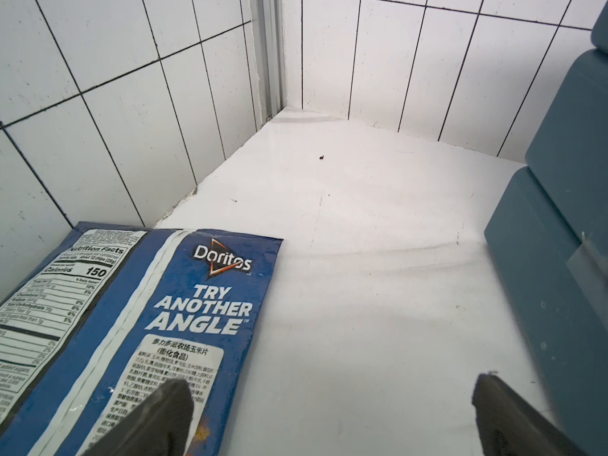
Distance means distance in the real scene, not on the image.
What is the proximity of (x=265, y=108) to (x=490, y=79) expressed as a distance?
31.8 centimetres

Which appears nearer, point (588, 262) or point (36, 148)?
point (588, 262)

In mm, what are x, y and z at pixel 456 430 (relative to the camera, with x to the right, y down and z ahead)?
(88, 109, 170)

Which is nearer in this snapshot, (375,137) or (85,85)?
(85,85)

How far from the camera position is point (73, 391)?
170 millimetres

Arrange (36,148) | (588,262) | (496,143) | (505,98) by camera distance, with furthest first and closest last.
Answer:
(496,143) > (505,98) > (36,148) > (588,262)

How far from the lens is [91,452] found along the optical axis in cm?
6.7

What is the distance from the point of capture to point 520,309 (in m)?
0.212

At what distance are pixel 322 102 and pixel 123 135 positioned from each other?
0.903 feet

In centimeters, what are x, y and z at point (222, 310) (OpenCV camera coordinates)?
(-5.3, 5.1, 20.6)

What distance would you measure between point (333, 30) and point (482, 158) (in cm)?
25.3

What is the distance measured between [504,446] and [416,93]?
0.398 meters

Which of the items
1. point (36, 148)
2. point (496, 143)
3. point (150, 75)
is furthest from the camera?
point (496, 143)

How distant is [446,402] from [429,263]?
0.101m

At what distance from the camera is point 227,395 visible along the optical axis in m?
0.171

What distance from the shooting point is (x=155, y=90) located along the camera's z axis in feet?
1.011

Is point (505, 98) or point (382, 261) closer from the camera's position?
point (382, 261)

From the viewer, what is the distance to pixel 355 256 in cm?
25.4

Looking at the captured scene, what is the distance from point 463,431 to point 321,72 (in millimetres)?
420

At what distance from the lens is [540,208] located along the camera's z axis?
7.80 inches

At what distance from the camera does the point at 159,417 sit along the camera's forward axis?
80 mm

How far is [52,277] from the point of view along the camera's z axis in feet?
0.708

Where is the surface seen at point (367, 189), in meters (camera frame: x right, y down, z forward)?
(0.071, -0.040, 0.321)
